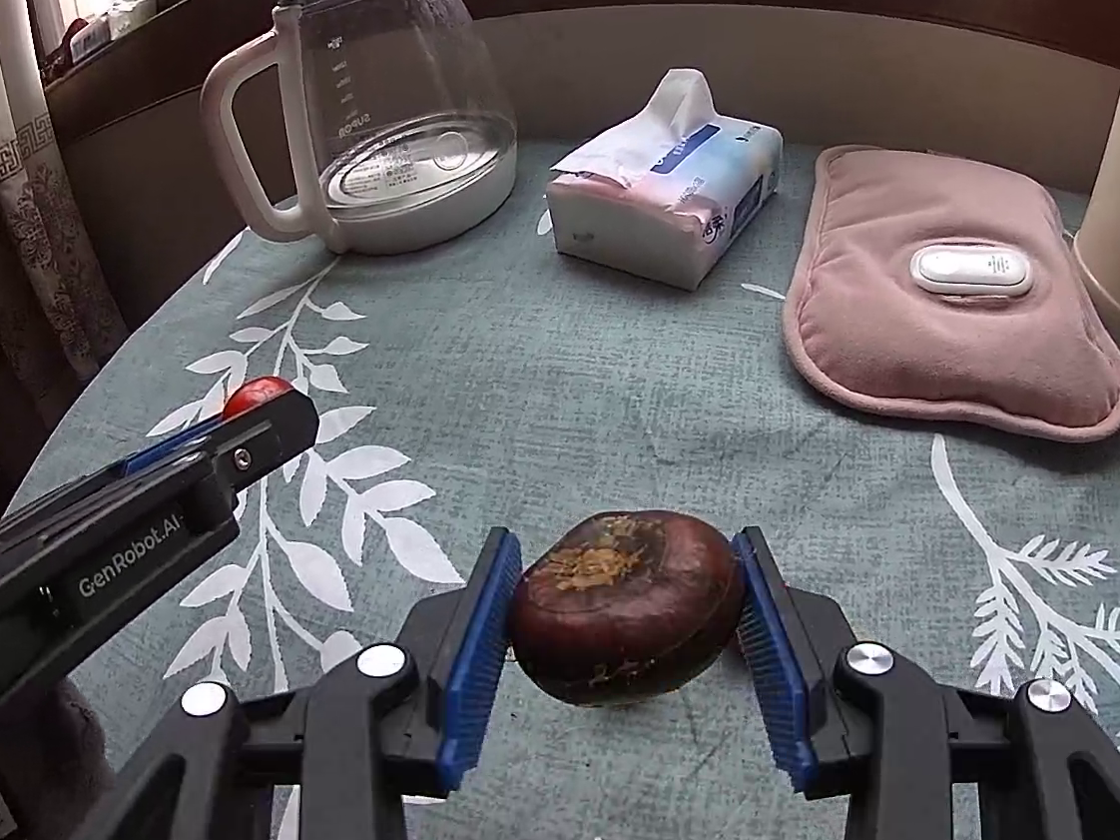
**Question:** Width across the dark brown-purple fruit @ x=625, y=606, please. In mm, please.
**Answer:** 41

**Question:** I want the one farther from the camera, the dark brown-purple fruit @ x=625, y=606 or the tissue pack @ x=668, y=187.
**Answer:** tissue pack

